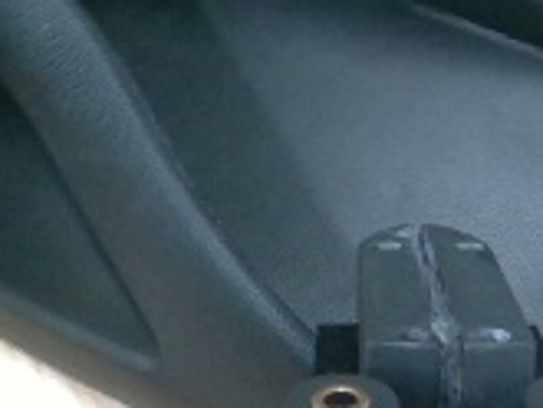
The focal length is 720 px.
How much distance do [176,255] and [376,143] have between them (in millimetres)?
70

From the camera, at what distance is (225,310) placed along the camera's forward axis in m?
0.10

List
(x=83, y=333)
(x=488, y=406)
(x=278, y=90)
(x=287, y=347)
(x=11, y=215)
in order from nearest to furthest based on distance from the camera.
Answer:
1. (x=488, y=406)
2. (x=287, y=347)
3. (x=83, y=333)
4. (x=11, y=215)
5. (x=278, y=90)

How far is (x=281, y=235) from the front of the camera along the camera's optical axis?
151 millimetres

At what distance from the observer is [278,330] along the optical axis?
0.10 m

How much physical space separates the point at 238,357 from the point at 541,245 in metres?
0.07

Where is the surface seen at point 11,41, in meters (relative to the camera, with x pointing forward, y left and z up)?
(0.119, 0.040, 0.025)

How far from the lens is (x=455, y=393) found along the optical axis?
0.08 m

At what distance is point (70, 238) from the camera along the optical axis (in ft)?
0.47

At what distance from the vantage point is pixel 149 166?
10.8cm

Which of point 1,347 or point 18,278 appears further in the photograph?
point 1,347

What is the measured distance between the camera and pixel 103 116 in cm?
11.1

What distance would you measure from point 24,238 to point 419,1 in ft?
0.34

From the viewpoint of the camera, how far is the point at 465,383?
7.5 centimetres

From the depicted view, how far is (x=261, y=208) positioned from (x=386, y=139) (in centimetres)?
3.3

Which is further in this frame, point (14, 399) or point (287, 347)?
point (14, 399)

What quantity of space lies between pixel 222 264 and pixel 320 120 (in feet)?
0.24

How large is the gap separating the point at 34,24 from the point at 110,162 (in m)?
0.03

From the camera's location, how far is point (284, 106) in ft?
0.56

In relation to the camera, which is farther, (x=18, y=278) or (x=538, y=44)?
(x=538, y=44)

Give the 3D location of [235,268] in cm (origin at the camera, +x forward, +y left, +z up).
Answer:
(10.5, 0.5, -0.9)

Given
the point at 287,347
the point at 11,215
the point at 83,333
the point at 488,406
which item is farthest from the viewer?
the point at 11,215

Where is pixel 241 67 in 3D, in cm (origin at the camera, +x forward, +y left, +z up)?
(18.0, 0.7, 3.3)
